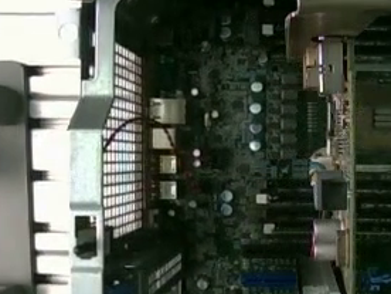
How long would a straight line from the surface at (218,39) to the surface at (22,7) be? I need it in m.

Roughly 0.157m.

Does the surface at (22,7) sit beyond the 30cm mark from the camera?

yes

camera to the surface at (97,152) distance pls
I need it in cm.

26.6cm.

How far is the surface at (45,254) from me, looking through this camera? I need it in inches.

I'd say 17.8in.

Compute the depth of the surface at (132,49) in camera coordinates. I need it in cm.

Estimated at 36.1cm.

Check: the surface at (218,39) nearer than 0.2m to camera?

no

